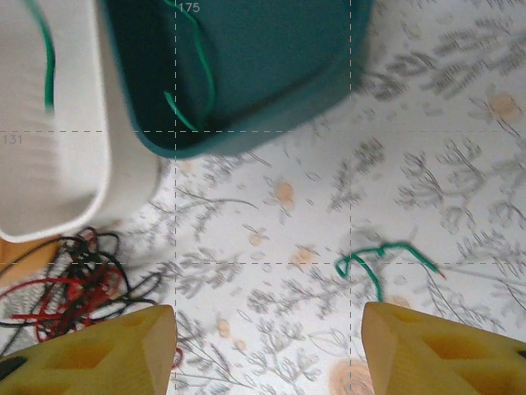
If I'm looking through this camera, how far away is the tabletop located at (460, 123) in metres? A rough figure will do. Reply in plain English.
0.18 m or so.
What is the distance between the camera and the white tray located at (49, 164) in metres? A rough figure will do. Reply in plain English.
Around 0.34 m.
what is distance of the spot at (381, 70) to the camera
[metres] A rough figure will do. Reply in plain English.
The camera is 0.20 m from the spot at (381, 70).
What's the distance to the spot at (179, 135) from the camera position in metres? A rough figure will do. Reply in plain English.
The spot at (179, 135) sits about 0.23 m away.
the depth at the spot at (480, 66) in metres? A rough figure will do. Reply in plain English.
0.18 m, roughly.
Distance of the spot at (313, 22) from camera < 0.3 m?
yes
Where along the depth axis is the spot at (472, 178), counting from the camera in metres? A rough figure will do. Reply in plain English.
Around 0.18 m.
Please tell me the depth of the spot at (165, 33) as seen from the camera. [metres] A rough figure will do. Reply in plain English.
Maybe 0.27 m.
